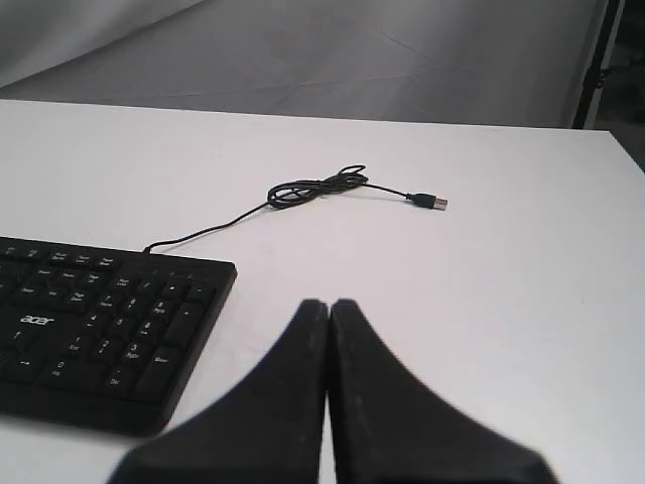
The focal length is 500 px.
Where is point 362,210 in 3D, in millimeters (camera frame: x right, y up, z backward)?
(37, 11, -453)

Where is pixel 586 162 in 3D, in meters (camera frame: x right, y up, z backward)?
(0.281, 0.064, -0.533)

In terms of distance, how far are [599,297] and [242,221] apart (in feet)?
0.937

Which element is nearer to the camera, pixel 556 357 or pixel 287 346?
pixel 287 346

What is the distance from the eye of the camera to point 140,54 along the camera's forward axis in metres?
1.127

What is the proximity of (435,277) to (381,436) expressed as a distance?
324mm

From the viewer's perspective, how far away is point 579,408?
0.282m

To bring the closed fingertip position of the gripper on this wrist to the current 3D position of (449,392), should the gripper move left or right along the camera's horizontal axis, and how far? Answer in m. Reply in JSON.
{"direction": "right", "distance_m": 0.073}

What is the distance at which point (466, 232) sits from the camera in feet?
1.394

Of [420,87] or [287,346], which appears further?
[420,87]

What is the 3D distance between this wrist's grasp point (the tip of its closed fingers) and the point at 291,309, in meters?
0.229

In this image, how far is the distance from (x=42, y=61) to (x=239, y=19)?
19.17 inches

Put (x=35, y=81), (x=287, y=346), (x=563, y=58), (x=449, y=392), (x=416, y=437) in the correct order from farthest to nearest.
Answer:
(x=35, y=81), (x=563, y=58), (x=449, y=392), (x=287, y=346), (x=416, y=437)

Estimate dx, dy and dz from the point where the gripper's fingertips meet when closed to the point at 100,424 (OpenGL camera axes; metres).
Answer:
(-0.115, -0.069, -0.137)

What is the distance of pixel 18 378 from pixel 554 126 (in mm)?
1095

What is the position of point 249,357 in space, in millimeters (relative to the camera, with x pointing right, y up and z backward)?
(-45, -84, -310)

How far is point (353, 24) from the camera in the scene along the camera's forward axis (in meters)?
1.029

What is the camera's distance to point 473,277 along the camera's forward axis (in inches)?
14.76

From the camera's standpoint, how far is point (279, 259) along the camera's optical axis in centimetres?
39.2

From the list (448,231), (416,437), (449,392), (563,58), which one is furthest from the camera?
(563,58)

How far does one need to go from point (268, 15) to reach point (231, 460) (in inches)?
43.15

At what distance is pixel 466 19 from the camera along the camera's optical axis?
3.252ft

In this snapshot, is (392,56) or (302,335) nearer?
(302,335)

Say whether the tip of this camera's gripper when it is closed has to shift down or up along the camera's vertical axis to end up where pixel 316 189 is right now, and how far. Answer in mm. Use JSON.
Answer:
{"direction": "up", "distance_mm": 66}

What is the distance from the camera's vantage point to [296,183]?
470mm

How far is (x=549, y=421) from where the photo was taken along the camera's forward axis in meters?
0.275

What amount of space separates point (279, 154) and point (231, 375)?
305mm
